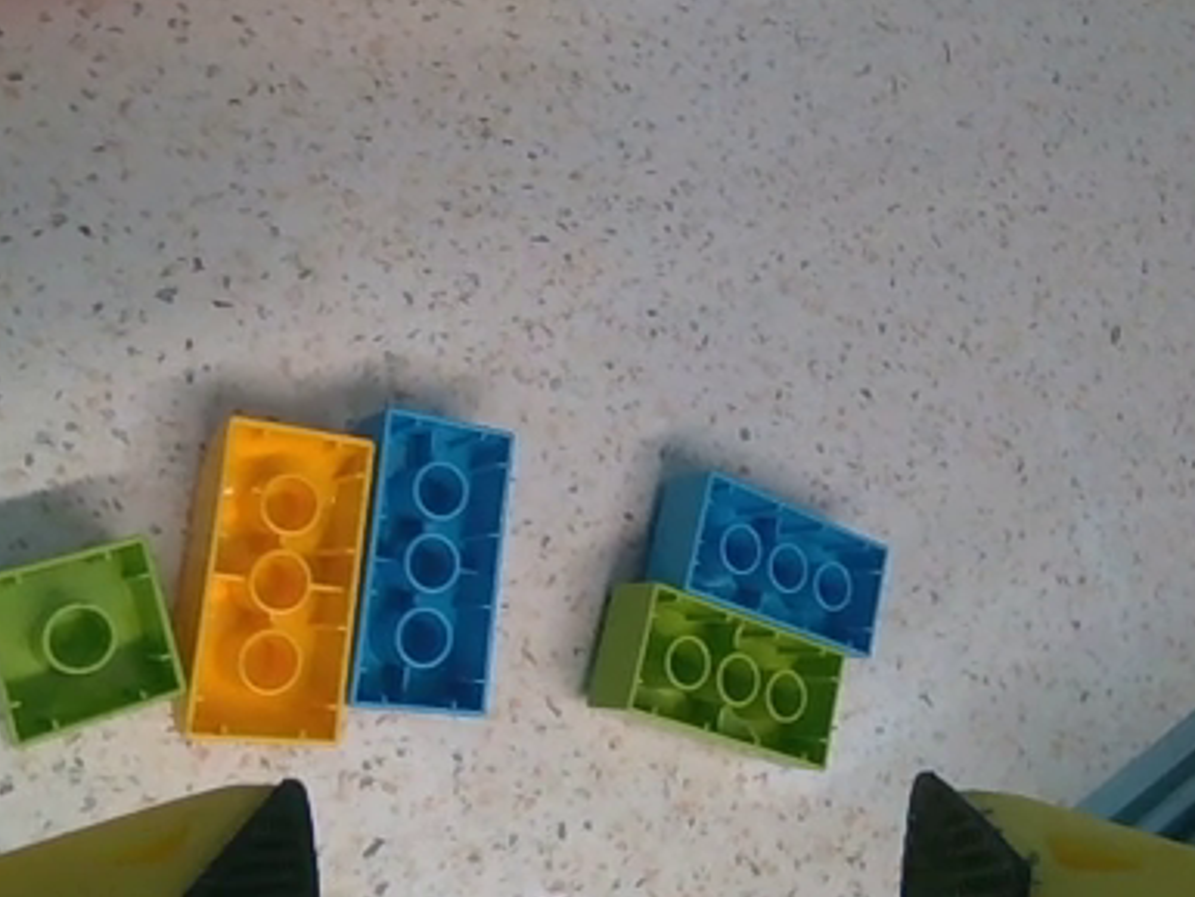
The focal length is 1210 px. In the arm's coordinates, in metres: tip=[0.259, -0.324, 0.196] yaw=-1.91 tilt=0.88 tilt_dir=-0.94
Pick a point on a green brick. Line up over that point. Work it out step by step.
Green brick: at (696, 665)
Where the gripper would land: (110, 738)
Error right in the picture: about 0.133 m
Error up in the picture: about 0.015 m
Picture right, in the arm's axes = (cos(yaw), sin(yaw)) = (cos(-1.91), sin(-1.91)) = (-0.333, -0.943)
Picture up, in the arm's axes = (-sin(yaw), cos(yaw)) = (0.943, -0.333)
Move = error right * picture right + error up * picture up = 0.133 * (-0.333, -0.943) + 0.015 * (0.943, -0.333) = (-0.030, -0.130) m
Target = tip + move = (0.259, -0.324) + (-0.030, -0.130) = (0.229, -0.454) m
Distance to move = sqrt((-0.030)^2 + (-0.130)^2) = 0.133 m
Lined up before moving (within 0.02 m)? 0.133 >= 0.02, so no
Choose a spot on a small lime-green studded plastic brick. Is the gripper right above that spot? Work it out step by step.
Small lime-green studded plastic brick: at (76, 628)
Where the gripper would land: (110, 738)
Error right in the picture: about -0.012 m
Error up in the picture: about 0.021 m
Picture right, in the arm's axes = (cos(yaw), sin(yaw)) = (cos(-1.91), sin(-1.91)) = (-0.333, -0.943)
Picture up, in the arm's axes = (-sin(yaw), cos(yaw)) = (0.943, -0.333)
Move = error right * picture right + error up * picture up = -0.012 * (-0.333, -0.943) + 0.021 * (0.943, -0.333) = (0.024, 0.004) m
Target = tip + move = (0.259, -0.324) + (0.024, 0.004) = (0.283, -0.320) m
Distance to move = sqrt(0.024^2 + 0.004^2) = 0.024 m
Lined up (within 0.02 m)? 0.024 >= 0.02, so no
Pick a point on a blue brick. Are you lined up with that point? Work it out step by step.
Blue brick: at (730, 541)
Where the gripper would land: (110, 738)
Error right in the picture: about 0.146 m
Error up in the picture: about 0.047 m
Picture right, in the arm's axes = (cos(yaw), sin(yaw)) = (cos(-1.91), sin(-1.91)) = (-0.333, -0.943)
Picture up, in the arm's axes = (-sin(yaw), cos(yaw)) = (0.943, -0.333)
Move = error right * picture right + error up * picture up = 0.146 * (-0.333, -0.943) + 0.047 * (0.943, -0.333) = (-0.004, -0.153) m
Target = tip + move = (0.259, -0.324) + (-0.004, -0.153) = (0.255, -0.477) m
Distance to move = sqrt((-0.004)^2 + (-0.153)^2) = 0.153 m
Lined up (within 0.02 m)? 0.153 >= 0.02, so no
